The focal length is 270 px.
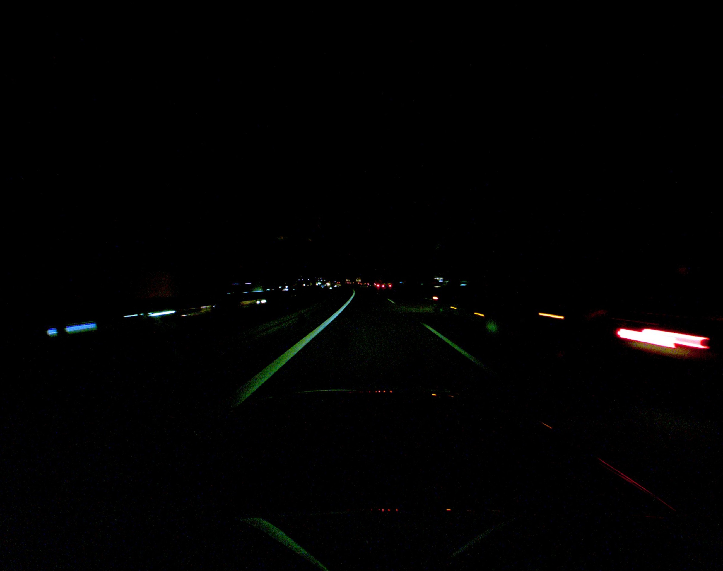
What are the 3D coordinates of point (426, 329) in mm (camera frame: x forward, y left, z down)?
(9079, -1995, 1511)

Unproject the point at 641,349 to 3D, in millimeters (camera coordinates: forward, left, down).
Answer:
(2898, -2948, 692)

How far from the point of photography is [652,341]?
2.90 m

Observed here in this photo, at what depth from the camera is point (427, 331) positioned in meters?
8.62

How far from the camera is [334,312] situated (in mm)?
15140

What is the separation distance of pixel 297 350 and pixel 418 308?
36.7ft

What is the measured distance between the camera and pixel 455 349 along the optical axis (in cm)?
619

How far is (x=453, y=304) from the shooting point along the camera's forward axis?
925 centimetres

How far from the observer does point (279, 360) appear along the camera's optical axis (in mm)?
5619

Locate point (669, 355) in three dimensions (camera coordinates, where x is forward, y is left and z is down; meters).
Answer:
(2.92, -3.28, 0.77)

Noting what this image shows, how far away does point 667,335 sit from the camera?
106 inches

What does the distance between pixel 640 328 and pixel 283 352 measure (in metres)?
5.94

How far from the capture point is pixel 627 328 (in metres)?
3.04

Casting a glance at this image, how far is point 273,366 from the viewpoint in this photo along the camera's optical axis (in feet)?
17.0
